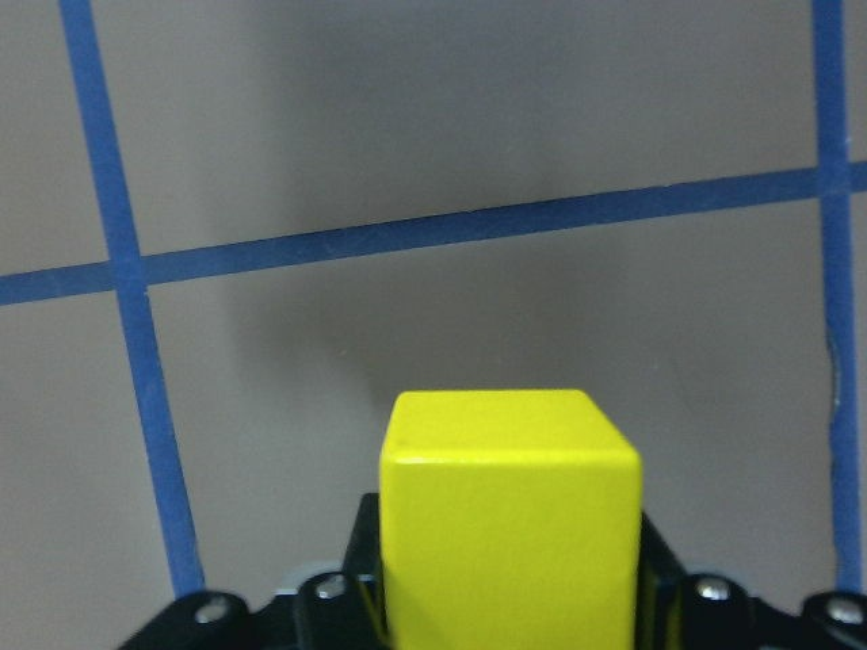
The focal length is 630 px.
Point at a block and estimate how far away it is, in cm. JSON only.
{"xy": [510, 488], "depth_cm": 11.7}
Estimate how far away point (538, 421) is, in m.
0.133
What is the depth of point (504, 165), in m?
0.217
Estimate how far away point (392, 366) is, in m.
0.229
